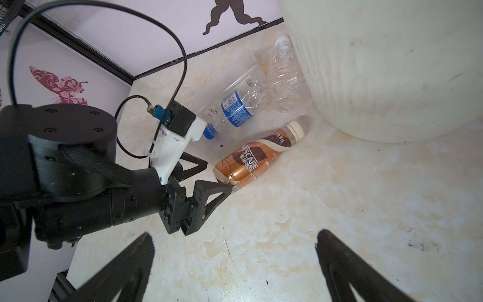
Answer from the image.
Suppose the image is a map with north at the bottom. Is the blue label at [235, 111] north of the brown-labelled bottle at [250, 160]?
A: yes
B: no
B
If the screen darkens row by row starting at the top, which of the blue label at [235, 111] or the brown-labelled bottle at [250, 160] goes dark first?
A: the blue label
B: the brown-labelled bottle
A
